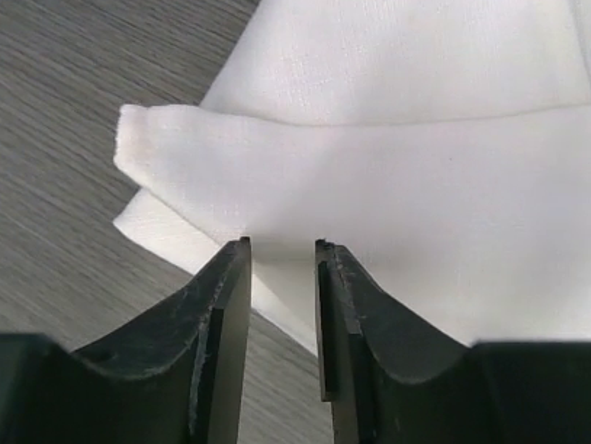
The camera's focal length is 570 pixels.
| distance from camera to the spot at x=304, y=235 (metres) | 0.173 |
| d(the spot at x=456, y=116, the spot at x=365, y=173) (metres) | 0.034 |
| d(the spot at x=67, y=337, the spot at x=304, y=235) (metres) | 0.121 |
| larger camera distance the spot at x=106, y=167 or the spot at x=456, y=116 | spot at x=106, y=167 |
| greater camera distance (the spot at x=365, y=173, the spot at x=67, y=337) | spot at x=67, y=337 |
| the spot at x=585, y=138 distance to camera (metres) | 0.169 |
| sensor-to-spot at x=404, y=289 distance (metres) | 0.179 |
